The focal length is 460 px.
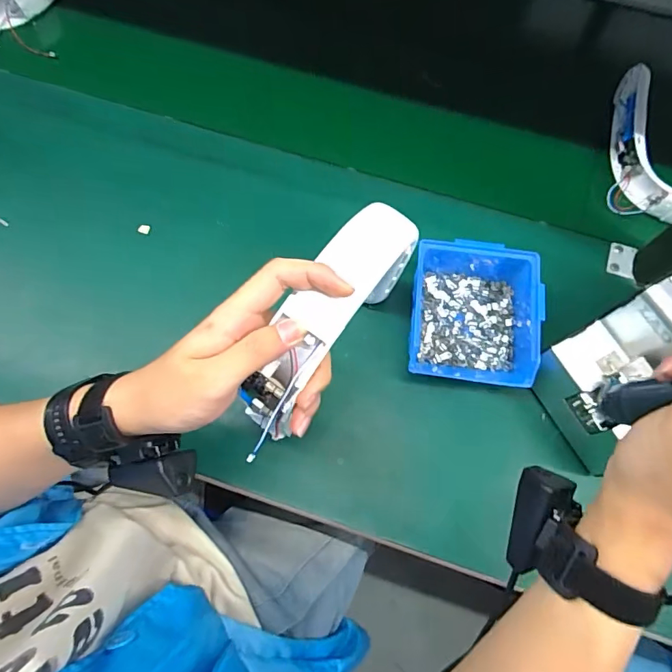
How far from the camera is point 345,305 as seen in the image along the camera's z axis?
11.75 inches

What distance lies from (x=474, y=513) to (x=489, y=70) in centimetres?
147.7

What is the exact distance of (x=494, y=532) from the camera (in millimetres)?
448

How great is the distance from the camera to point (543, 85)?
146.6 centimetres

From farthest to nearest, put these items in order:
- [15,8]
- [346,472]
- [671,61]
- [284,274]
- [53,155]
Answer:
1. [671,61]
2. [15,8]
3. [53,155]
4. [346,472]
5. [284,274]

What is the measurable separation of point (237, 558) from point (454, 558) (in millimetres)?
265

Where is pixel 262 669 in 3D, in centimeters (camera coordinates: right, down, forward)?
(-7.8, 35.3, 49.2)

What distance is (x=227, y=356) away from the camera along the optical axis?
287 mm

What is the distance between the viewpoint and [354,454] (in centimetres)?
46.8

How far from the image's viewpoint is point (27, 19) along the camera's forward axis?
0.656 meters

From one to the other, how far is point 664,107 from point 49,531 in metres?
1.767

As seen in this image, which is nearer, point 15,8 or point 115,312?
point 115,312

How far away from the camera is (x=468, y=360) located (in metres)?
0.482

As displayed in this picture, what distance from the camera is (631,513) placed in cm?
24.8

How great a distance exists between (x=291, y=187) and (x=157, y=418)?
340 millimetres

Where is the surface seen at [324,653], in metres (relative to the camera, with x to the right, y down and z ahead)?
(-0.013, 0.377, 0.553)

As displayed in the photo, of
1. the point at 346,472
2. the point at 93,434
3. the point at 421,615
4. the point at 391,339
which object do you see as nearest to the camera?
the point at 93,434

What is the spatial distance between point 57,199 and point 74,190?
0.022 metres

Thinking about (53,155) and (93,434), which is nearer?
(93,434)

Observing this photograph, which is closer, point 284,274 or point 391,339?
point 284,274

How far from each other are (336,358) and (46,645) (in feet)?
1.062

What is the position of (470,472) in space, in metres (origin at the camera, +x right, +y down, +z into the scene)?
(0.136, 0.139, 0.473)

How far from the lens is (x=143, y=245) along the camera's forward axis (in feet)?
1.779
